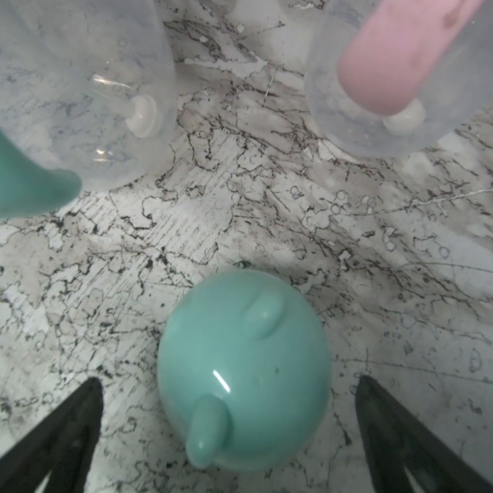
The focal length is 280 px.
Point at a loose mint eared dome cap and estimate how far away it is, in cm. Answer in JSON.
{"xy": [243, 371], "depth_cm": 8.2}
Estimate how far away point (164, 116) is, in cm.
15.0
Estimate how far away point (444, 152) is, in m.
0.160
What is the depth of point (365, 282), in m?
0.140
